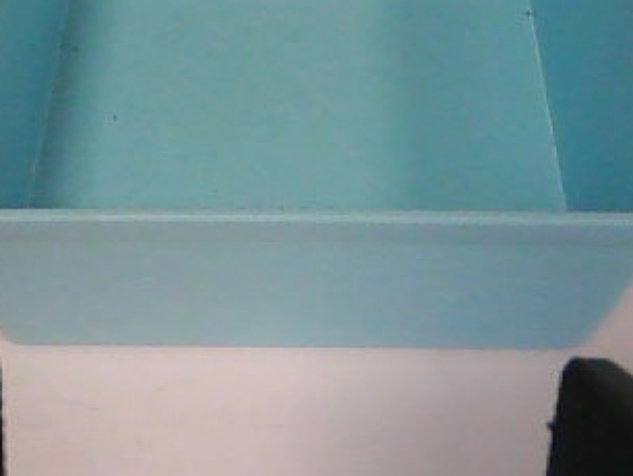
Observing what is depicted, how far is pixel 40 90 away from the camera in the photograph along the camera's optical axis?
425mm

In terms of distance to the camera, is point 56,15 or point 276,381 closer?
point 276,381

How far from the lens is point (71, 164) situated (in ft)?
1.365

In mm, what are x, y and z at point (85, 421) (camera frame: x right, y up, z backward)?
(-82, -65, -362)

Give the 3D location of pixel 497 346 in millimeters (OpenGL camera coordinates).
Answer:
(65, -39, -372)

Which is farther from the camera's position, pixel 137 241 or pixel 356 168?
pixel 356 168

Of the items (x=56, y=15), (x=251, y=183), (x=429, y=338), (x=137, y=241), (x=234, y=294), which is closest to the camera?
(x=137, y=241)

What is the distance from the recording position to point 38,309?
34.7 cm

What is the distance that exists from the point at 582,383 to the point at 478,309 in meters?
0.233

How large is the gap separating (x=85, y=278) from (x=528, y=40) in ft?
0.766

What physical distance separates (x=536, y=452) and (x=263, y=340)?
0.335 ft

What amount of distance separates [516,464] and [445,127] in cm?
14.4

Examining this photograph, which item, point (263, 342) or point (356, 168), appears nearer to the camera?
point (263, 342)

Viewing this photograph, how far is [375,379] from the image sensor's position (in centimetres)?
36.9

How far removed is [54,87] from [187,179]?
7.8 cm

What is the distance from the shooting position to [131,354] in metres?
0.376

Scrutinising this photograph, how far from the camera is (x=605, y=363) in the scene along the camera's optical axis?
0.374ft

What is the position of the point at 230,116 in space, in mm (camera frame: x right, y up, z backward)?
(-37, 52, -429)

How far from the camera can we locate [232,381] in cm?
36.9

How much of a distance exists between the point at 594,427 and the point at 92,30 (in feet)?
1.282

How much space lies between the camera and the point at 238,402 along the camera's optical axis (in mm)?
365

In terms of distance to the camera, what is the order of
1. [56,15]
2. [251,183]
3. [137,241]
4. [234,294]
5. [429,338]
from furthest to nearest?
[56,15] → [251,183] → [429,338] → [234,294] → [137,241]

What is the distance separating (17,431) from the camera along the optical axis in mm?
361
